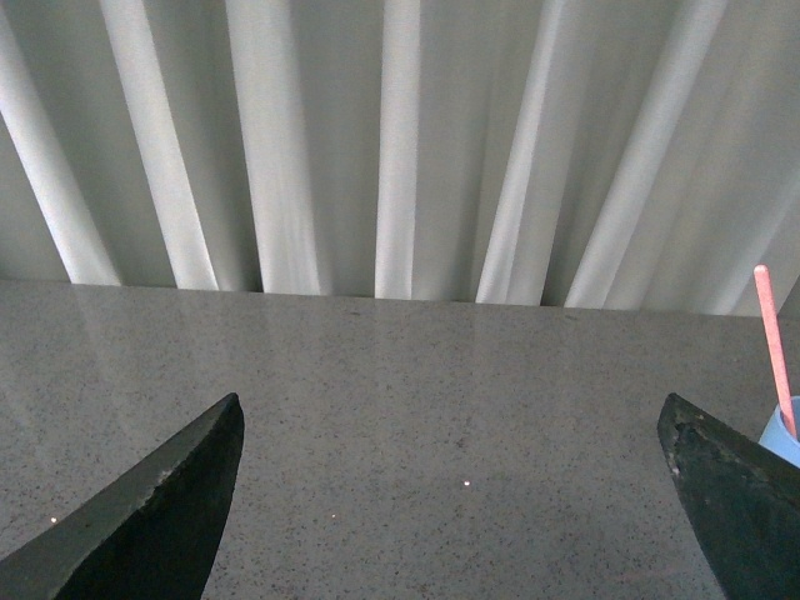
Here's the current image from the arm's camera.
The sideways and vertical offset from the gripper's axis to the blue cup is twenty-five centimetres to the right and eighteen centimetres down.
The blue cup is at a depth of thirty-four centimetres.
